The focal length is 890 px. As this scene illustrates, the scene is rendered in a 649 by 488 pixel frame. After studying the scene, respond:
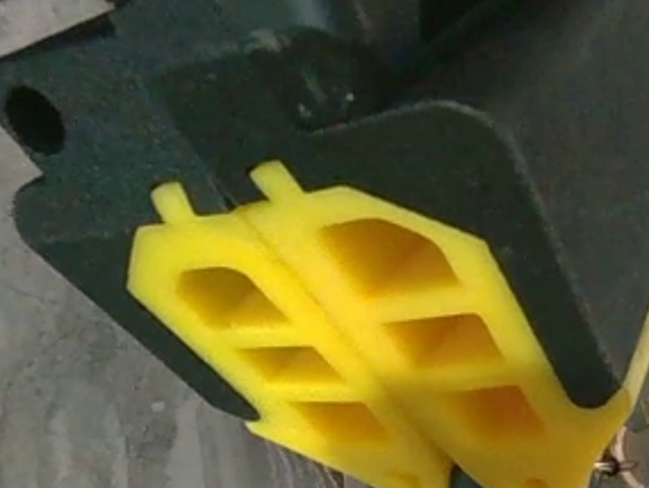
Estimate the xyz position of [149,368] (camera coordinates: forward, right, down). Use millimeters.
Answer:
(186, -35, 26)

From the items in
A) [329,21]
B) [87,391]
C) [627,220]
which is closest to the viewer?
[329,21]

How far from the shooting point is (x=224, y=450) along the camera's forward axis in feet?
0.60

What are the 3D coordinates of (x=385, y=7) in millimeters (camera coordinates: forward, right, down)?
(64, 4, -16)

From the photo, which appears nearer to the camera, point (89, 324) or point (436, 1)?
point (436, 1)

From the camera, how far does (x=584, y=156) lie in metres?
0.07

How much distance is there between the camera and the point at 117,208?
0.269 feet

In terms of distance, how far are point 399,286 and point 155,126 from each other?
0.95 inches

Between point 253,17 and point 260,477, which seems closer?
point 253,17

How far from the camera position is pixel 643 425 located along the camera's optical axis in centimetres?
12.0

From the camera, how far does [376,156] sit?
0.07 m

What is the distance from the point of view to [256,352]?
0.09 m

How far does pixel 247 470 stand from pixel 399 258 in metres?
0.11

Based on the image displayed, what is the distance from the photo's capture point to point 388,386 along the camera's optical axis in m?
0.09

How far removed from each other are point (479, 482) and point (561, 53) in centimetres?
4.8

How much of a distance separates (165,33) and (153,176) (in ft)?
0.05

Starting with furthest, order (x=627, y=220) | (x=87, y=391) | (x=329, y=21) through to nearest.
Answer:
(x=87, y=391), (x=627, y=220), (x=329, y=21)

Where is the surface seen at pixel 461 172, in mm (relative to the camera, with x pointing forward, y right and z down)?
(66, 10, -5)

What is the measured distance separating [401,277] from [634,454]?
0.193 ft

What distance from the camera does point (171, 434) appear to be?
179 millimetres

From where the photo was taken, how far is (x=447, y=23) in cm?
7.3

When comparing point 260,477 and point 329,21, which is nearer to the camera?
point 329,21
